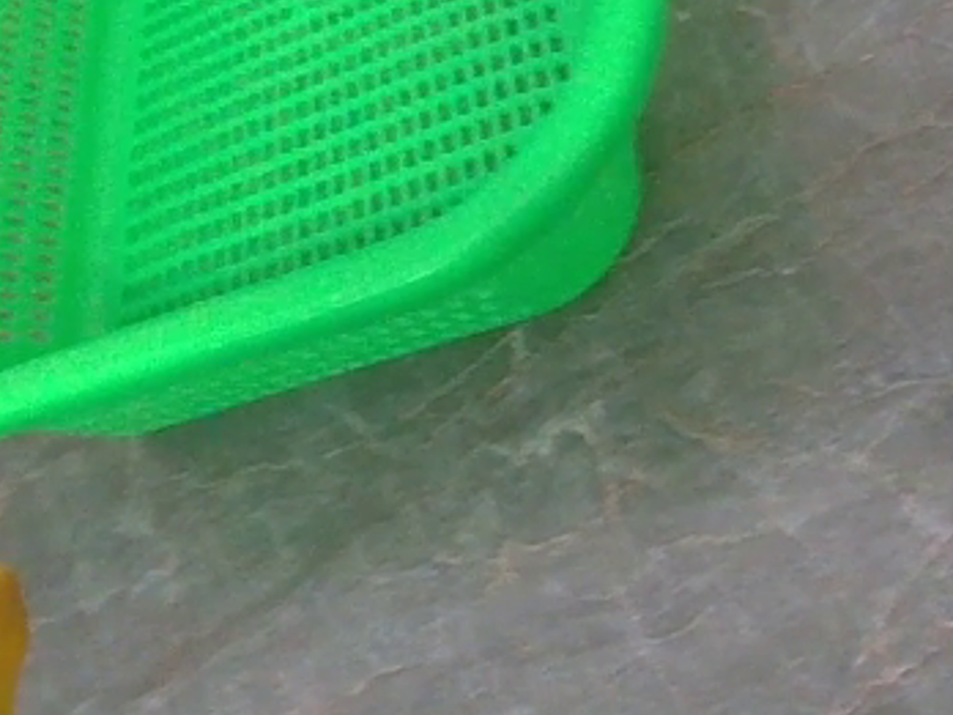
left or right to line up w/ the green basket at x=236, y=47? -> left
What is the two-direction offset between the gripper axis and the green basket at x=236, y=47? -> 10.3 cm to the left, 4.3 cm down
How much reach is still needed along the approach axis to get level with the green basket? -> 31.1 cm
